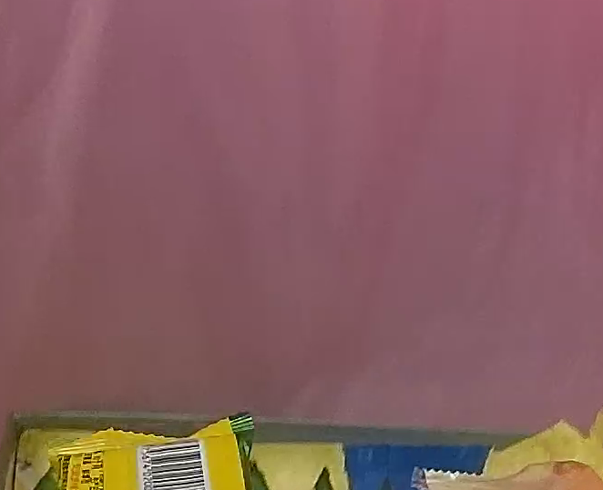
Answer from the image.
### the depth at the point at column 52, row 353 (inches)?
11.0 in.

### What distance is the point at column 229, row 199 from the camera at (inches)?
12.0 in.

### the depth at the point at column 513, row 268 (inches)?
17.1 in.

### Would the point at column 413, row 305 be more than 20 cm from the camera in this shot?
Yep.

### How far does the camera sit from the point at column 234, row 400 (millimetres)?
344 mm.

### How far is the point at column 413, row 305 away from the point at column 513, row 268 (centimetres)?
8.5 cm.

